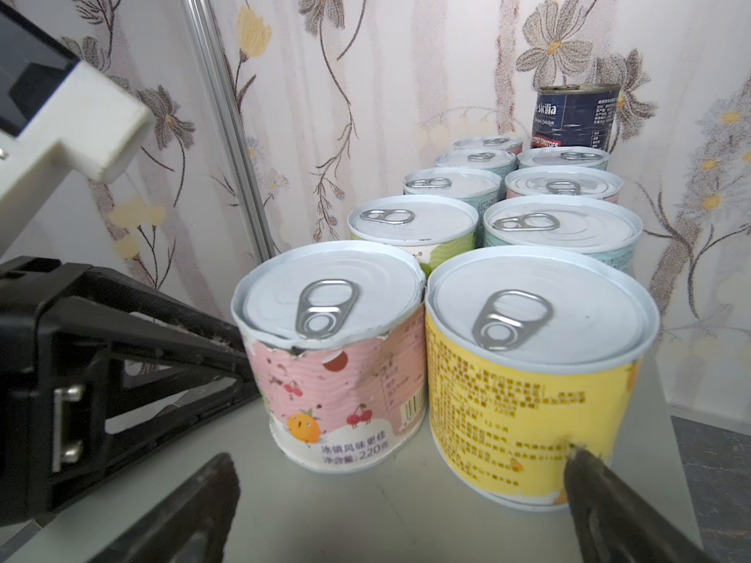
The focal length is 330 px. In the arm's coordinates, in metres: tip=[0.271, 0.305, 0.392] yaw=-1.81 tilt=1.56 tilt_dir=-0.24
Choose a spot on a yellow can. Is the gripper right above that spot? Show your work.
Yellow can: pixel (543, 326)
Going straight down, the gripper lands at: (409, 544)
Offset right in the picture: about 0.048 m
Offset up in the picture: about 0.026 m
Picture right, in the arm's axes = (cos(yaw), sin(yaw)) = (cos(-1.81), sin(-1.81)) = (-0.237, -0.972)
Picture up, in the arm's axes = (-sin(yaw), cos(yaw)) = (0.972, -0.237)
Move = offset right * picture right + offset up * picture up = 0.048 * (-0.237, -0.972) + 0.026 * (0.972, -0.237) = (0.014, -0.053) m
New position = tip + move = (0.271, 0.305) + (0.014, -0.053) = (0.285, 0.252) m
Distance to move = sqrt(0.014^2 + (-0.053)^2) = 0.055 m
Lined up (within 0.02 m)? 0.055 >= 0.02, so no
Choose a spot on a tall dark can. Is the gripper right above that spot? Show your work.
Tall dark can: pixel (573, 117)
Going straight down, the gripper lands at: (409, 544)
Offset right in the picture: about 0.168 m
Offset up in the picture: about 0.275 m
Picture right, in the arm's axes = (cos(yaw), sin(yaw)) = (cos(-1.81), sin(-1.81)) = (-0.237, -0.972)
Picture up, in the arm's axes = (-sin(yaw), cos(yaw)) = (0.972, -0.237)
Move = offset right * picture right + offset up * picture up = 0.168 * (-0.237, -0.972) + 0.275 * (0.972, -0.237) = (0.227, -0.228) m
New position = tip + move = (0.271, 0.305) + (0.227, -0.228) = (0.498, 0.077) m
Distance to move = sqrt(0.227^2 + (-0.228)^2) = 0.322 m
Lined up (within 0.02 m)? 0.322 >= 0.02, so no
